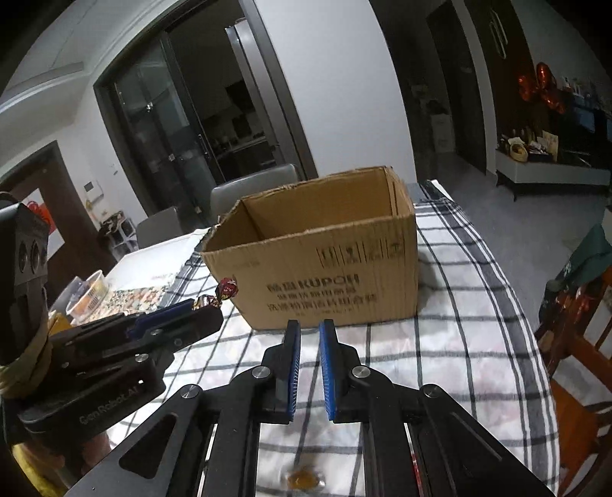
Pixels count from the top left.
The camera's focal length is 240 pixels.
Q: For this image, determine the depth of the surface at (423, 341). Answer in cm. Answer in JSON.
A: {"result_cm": 24.5}
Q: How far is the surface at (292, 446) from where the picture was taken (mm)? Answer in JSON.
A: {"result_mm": 192}
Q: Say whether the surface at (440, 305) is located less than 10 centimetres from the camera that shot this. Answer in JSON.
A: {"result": false}
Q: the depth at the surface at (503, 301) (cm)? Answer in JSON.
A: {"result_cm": 23.4}
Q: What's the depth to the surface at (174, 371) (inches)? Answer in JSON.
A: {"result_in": 12.3}
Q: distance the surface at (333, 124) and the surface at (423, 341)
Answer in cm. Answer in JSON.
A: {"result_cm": 126.1}
